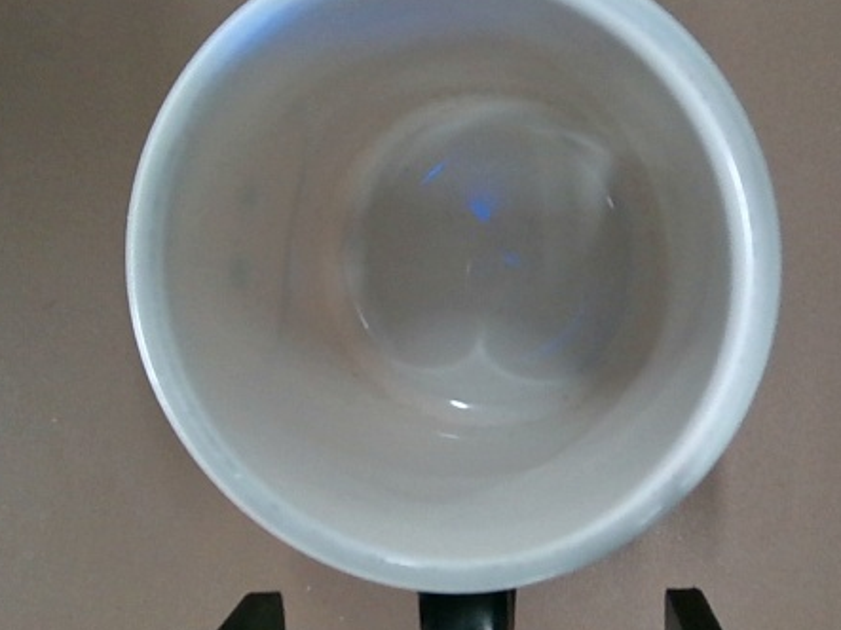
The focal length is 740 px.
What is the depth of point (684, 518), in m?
0.195
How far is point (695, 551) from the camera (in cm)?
19.6
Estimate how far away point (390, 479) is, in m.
0.132
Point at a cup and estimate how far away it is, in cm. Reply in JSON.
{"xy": [454, 257], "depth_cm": 18.7}
